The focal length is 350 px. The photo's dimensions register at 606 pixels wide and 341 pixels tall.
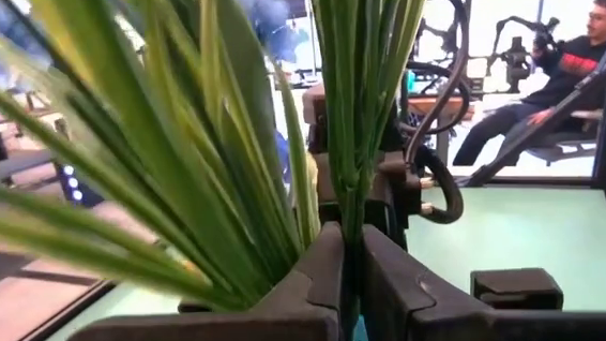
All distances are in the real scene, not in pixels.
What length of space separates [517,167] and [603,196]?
154 millimetres

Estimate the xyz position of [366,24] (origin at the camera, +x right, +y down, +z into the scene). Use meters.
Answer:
(0.017, -0.039, 0.092)

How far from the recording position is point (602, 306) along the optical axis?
0.36 metres

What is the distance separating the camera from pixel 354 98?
0.318 feet

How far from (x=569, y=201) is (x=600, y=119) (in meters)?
0.15

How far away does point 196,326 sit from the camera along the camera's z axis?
0.04 m

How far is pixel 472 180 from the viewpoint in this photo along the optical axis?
2.245ft

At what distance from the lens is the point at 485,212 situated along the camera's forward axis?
0.58m

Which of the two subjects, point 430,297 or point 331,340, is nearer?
point 331,340

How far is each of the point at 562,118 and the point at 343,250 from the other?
2.277ft

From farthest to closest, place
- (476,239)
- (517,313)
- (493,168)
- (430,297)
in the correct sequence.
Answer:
(493,168), (476,239), (430,297), (517,313)

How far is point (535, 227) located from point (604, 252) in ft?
0.30

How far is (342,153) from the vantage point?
0.325 feet

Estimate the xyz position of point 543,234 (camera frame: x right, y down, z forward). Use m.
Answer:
(0.363, 0.096, 0.499)

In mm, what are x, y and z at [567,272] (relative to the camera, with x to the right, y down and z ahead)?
(335, 129, 414)

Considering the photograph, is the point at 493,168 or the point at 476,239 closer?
the point at 476,239

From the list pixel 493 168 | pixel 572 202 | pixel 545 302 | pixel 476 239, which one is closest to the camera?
pixel 545 302

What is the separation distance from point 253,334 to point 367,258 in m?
0.05

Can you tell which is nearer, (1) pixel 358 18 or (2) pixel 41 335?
(1) pixel 358 18

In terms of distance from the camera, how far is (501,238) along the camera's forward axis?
50.3cm

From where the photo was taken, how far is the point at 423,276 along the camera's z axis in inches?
2.72

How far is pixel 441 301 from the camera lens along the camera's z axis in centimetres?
5.9

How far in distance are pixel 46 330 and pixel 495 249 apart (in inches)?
23.17
